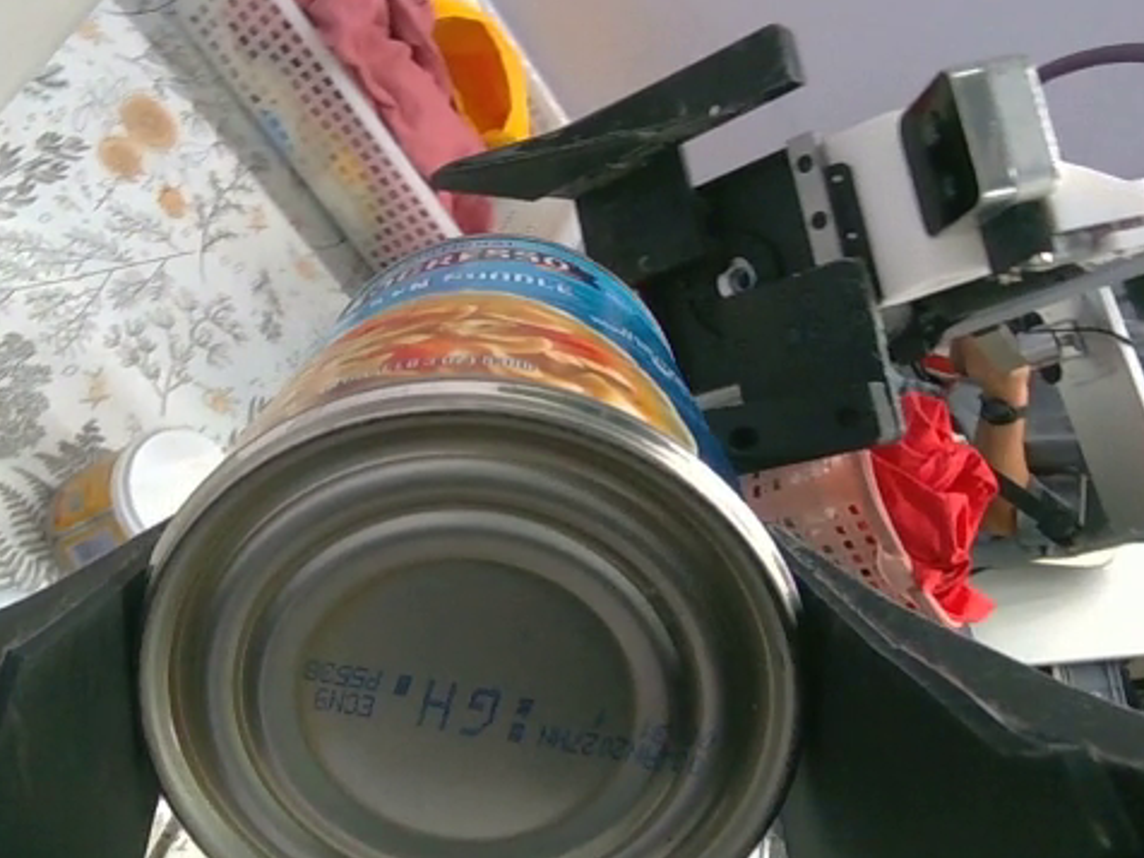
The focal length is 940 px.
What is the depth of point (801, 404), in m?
0.29
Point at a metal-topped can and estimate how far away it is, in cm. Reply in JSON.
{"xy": [469, 678], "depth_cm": 11.0}
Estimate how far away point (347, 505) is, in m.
0.10
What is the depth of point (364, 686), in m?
0.11
